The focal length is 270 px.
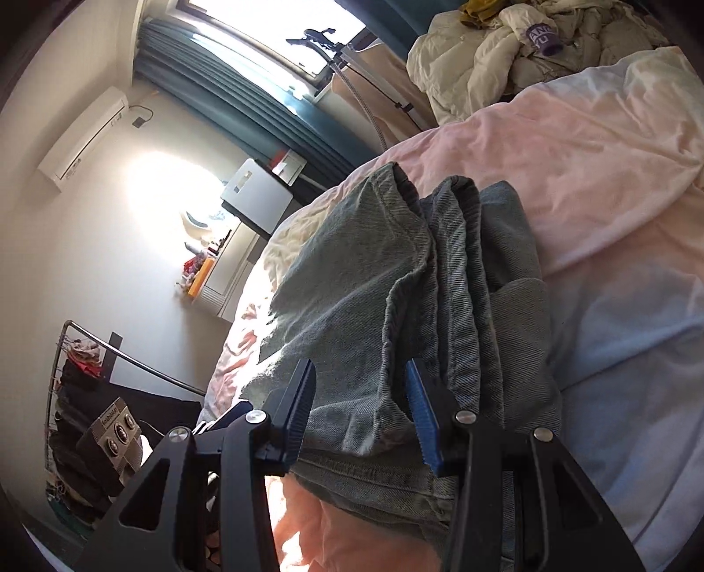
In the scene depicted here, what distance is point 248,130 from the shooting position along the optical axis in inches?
60.54

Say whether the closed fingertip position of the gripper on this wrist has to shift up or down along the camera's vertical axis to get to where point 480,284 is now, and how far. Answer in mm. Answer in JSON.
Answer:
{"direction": "up", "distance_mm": 43}

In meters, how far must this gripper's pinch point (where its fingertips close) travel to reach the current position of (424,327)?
0.047

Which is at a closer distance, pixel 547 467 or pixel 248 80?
pixel 547 467

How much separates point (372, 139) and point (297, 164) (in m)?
0.512

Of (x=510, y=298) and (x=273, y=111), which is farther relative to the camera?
(x=273, y=111)

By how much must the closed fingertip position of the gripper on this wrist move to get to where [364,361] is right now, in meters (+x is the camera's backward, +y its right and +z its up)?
(-0.051, 0.003, -0.008)

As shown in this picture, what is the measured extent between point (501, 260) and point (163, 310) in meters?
1.756

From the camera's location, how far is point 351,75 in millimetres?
932

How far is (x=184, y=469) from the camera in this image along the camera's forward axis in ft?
0.167

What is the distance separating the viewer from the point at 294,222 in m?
0.649

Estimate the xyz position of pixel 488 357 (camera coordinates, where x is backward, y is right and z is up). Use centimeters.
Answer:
(-12.3, 6.6, -3.1)

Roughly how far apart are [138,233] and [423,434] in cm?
187.8

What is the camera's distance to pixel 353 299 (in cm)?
20.1

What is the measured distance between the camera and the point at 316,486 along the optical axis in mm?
172

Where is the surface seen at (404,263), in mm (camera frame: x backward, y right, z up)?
(-184, 32, 23)

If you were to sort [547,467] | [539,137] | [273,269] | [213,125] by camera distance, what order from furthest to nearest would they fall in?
1. [213,125]
2. [273,269]
3. [539,137]
4. [547,467]

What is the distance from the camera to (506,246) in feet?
0.502

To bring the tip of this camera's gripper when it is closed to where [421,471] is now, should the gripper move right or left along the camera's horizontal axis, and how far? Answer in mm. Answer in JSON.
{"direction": "right", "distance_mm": 33}

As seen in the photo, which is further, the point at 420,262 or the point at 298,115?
the point at 298,115

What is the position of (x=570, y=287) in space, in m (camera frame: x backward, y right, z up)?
(-0.144, 0.146, 0.006)

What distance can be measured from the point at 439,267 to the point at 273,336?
0.709 feet

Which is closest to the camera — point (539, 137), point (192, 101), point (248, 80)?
point (539, 137)

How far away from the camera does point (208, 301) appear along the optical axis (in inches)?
48.79

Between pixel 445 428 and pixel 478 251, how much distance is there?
0.362ft

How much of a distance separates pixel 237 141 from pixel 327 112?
78.6 centimetres

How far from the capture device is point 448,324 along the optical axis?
0.141 metres
